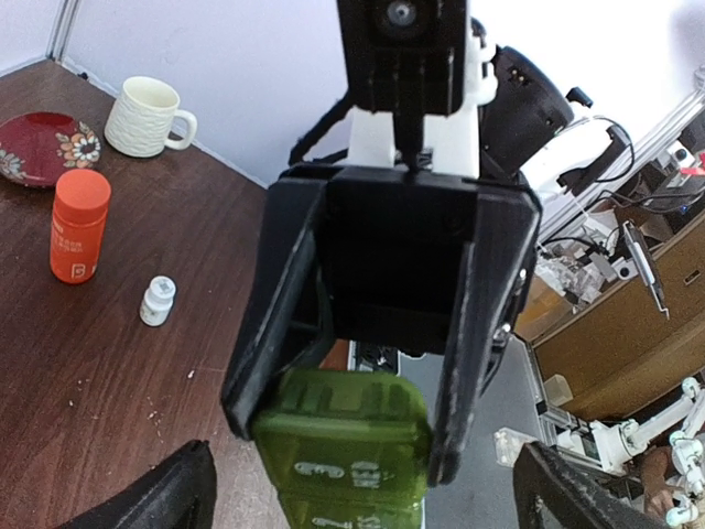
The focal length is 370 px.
Any idea how far the point at (630, 444) is from the point at (317, 467), in mm? Number only.
=> 1047
Say the depth of the point at (206, 349). Use mm. Number only.
=> 361
Report the point-to-point distance between the point at (145, 122) and the point at (514, 247). Use mm. Number only.
=> 502
Find which of the point at (317, 467) and the point at (40, 228) lies farther from the camera.
=> point at (40, 228)
How far do you reckon the point at (206, 349) is from the point at (429, 273), in mm? Number only.
=> 305
How far from the camera would you say the point at (145, 122) is, in mm? Number only.
=> 414
